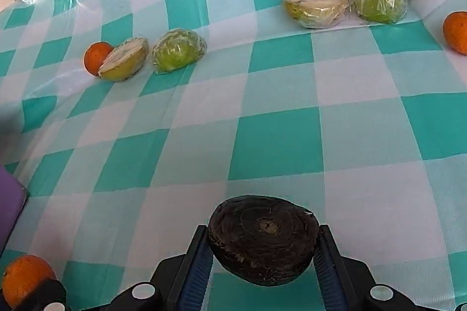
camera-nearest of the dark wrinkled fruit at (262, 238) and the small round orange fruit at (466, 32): dark wrinkled fruit
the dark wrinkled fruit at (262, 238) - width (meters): 0.04
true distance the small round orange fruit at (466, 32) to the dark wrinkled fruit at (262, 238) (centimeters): 22
